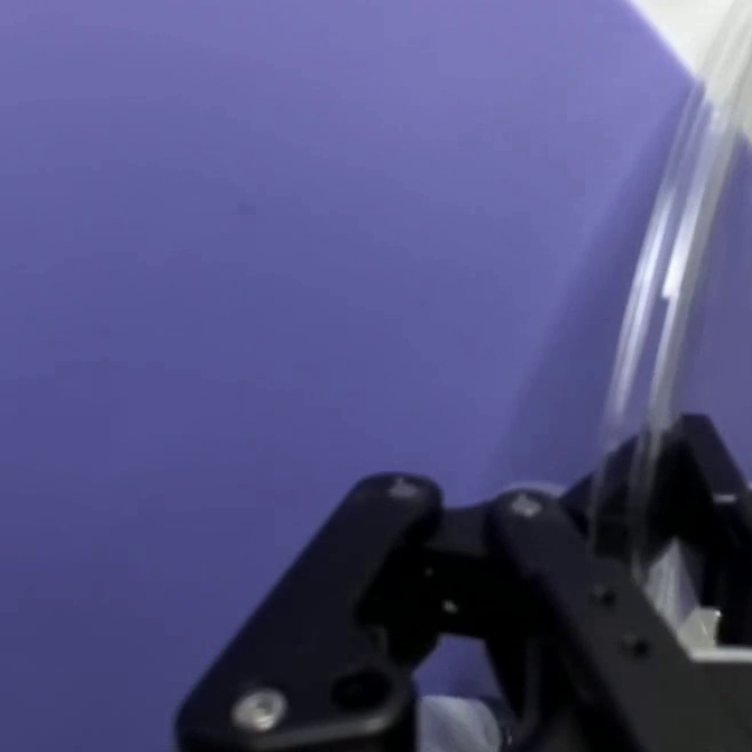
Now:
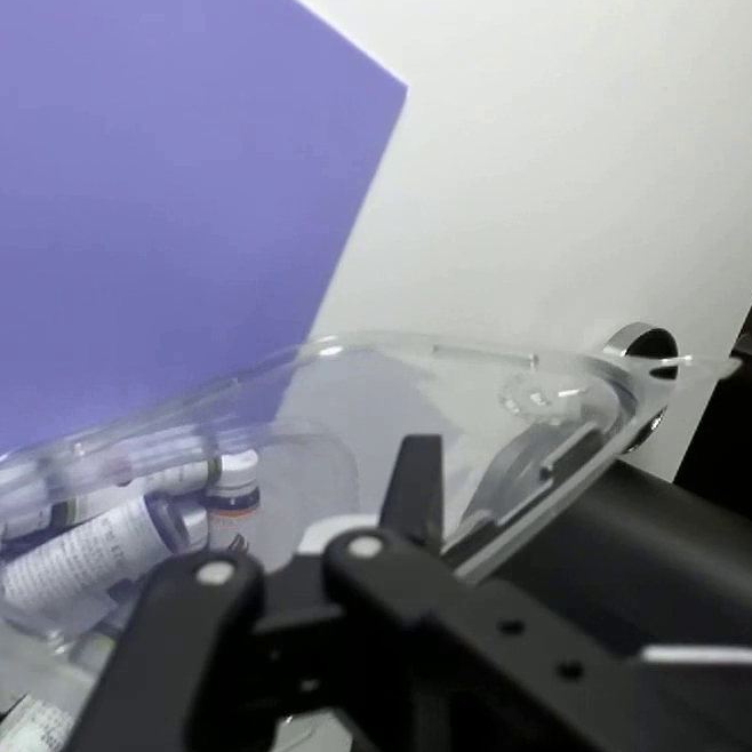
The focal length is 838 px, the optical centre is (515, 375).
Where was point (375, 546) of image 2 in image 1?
on the gripper
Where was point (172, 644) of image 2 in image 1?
on the gripper
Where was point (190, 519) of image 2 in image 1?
out of view
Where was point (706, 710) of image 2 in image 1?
on the gripper
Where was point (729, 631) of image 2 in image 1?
out of view
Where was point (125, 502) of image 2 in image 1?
out of view
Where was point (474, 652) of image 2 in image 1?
on the gripper
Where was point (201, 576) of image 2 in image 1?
on the gripper
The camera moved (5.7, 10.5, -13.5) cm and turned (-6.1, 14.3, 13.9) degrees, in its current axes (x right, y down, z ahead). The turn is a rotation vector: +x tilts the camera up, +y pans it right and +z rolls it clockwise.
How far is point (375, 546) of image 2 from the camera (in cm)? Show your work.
In image 1: it moves with the camera, so can't triangulate
Depth ≈ 11.5 cm
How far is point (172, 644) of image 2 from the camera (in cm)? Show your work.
In image 1: it moves with the camera, so can't triangulate
Depth ≈ 9.4 cm
